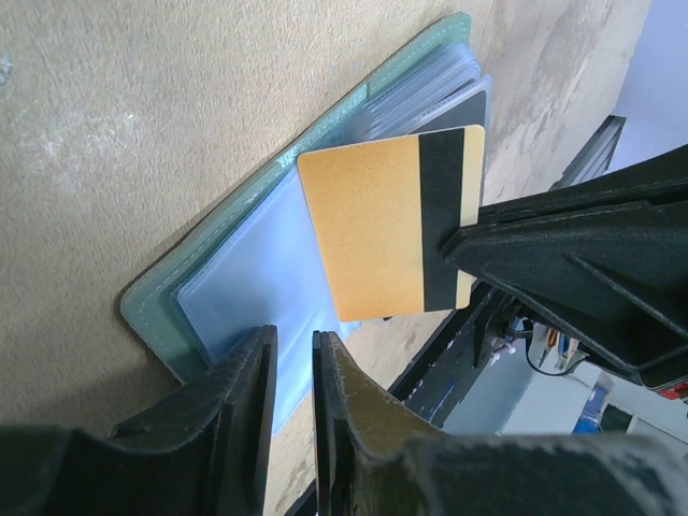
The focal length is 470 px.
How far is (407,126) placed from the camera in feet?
0.469

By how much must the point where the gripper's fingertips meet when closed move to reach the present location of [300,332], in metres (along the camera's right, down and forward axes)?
(0.000, 0.002, 0.022)

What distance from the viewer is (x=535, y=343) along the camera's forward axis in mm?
527

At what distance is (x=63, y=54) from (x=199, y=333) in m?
0.074

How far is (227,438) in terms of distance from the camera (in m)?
0.070

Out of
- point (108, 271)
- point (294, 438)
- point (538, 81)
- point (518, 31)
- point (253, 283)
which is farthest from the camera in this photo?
point (538, 81)

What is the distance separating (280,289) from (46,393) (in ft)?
0.231

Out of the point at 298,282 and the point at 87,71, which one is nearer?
the point at 87,71

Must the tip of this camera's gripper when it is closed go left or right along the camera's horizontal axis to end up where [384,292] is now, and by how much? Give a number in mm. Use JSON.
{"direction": "right", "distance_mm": 31}

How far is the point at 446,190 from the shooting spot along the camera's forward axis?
5.78 inches

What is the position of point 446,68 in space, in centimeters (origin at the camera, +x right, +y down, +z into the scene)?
(3.4, -6.4, 15.8)

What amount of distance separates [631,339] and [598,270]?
3.6cm

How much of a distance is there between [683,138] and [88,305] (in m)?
0.697

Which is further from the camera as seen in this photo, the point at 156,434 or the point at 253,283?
the point at 253,283

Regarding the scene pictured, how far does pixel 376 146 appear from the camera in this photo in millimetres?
134

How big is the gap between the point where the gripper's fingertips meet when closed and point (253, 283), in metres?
0.023

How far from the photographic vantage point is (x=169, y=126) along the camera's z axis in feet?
0.331

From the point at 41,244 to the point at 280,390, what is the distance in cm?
10.6

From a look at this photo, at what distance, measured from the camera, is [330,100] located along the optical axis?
0.466 ft

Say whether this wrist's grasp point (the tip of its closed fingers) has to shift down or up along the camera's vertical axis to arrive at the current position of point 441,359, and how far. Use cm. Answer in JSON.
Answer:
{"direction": "down", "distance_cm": 5.3}

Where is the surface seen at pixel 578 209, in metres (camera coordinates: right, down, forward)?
(0.076, -0.016, 0.154)

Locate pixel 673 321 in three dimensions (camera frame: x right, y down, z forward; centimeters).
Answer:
(10.5, 2.1, 15.3)

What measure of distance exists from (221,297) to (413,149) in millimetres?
69

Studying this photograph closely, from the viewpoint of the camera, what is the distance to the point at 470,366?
43.1 cm

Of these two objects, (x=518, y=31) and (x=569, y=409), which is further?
(x=569, y=409)

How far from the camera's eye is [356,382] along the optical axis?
0.314 feet

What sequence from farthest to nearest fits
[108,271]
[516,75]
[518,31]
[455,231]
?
[516,75]
[518,31]
[455,231]
[108,271]
